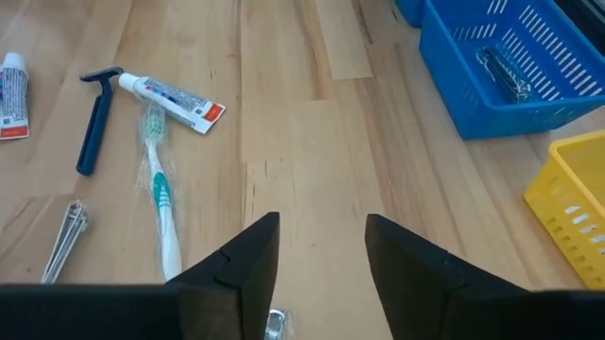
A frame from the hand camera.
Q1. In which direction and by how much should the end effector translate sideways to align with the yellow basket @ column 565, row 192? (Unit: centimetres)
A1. 16.3 cm right or so.

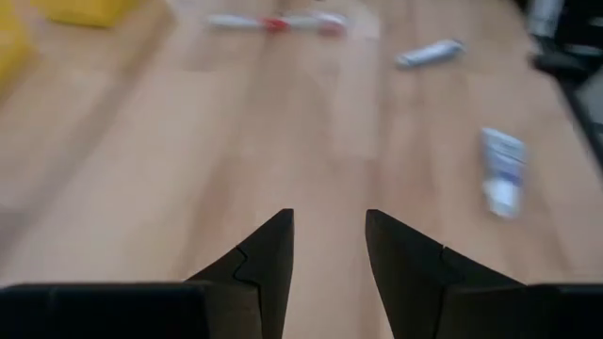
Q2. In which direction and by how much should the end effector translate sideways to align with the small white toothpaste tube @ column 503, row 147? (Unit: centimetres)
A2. 16.7 cm right or so.

